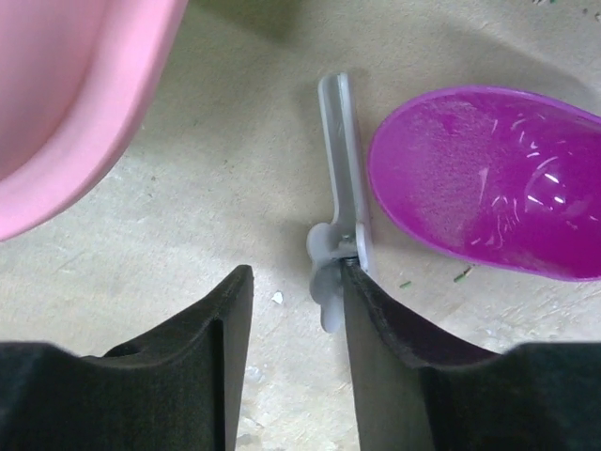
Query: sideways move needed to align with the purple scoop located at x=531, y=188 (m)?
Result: right 0.093
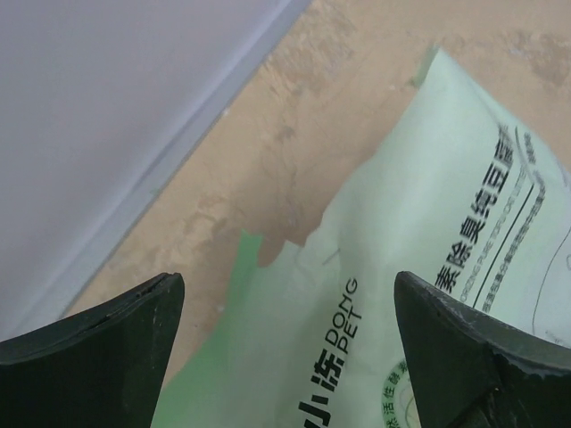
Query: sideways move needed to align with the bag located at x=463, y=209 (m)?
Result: right 0.081
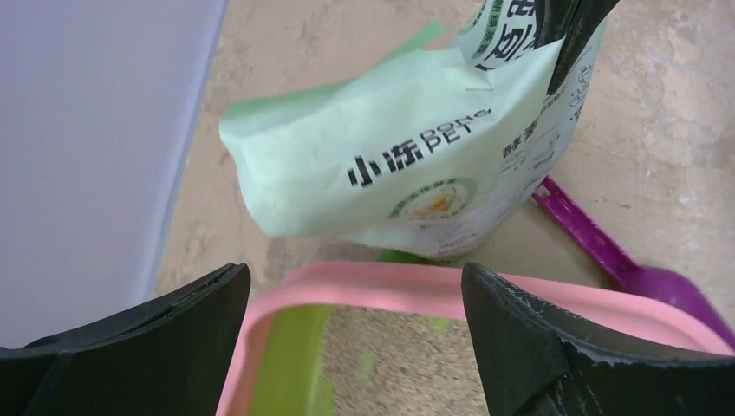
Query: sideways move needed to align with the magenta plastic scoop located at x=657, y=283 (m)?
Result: right 0.229
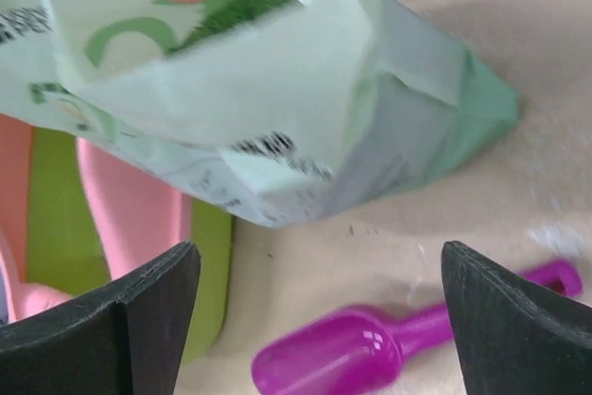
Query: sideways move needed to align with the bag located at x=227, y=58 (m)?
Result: left 0.027
